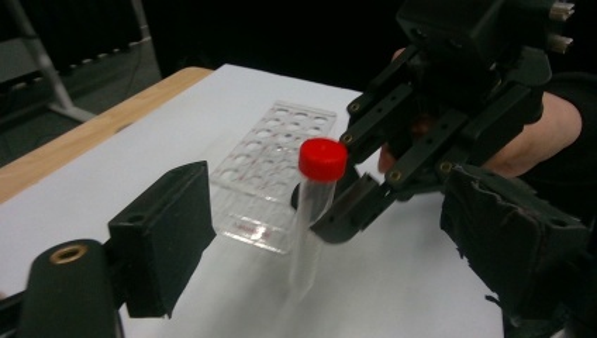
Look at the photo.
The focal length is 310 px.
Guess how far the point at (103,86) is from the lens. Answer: 72.2in.
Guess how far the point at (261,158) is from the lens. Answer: 11.6in.
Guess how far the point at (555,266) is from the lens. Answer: 2.4in.
